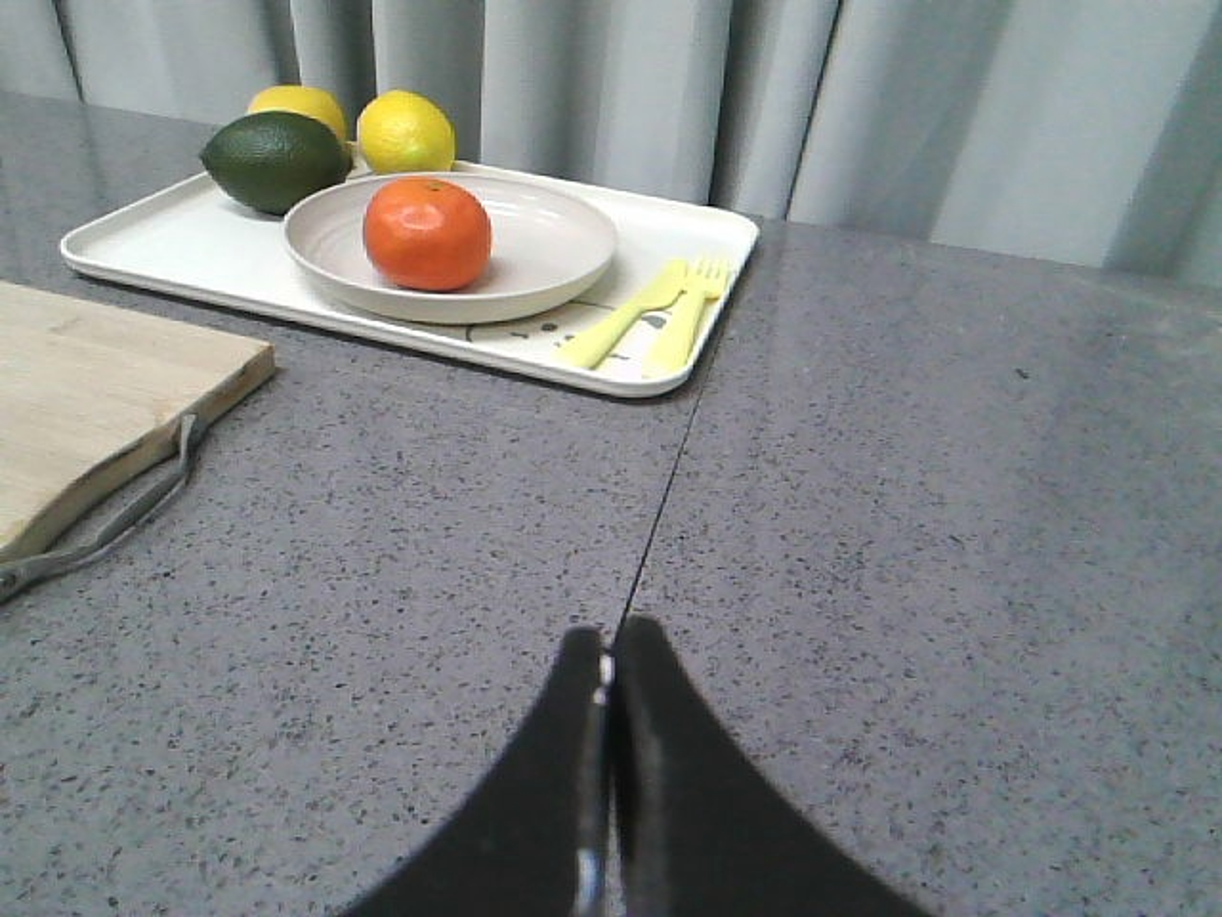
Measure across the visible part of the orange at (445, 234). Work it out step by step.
True size ≈ 7.1 cm
Edges: (363, 234), (491, 234)
Size in the image = 491 − 363 = 128 px
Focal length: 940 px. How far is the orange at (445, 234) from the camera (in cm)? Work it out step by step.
Distance = focal length × true size ÷ size in the image = 940 × 7.1 ÷ 128 = 52.1 cm
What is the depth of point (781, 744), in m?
0.31
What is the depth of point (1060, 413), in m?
0.51
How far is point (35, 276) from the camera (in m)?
0.54
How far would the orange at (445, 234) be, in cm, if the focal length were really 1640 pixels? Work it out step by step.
Distance = focal length × true size ÷ size in the image = 1640 × 7.1 ÷ 128 = 91.0 cm
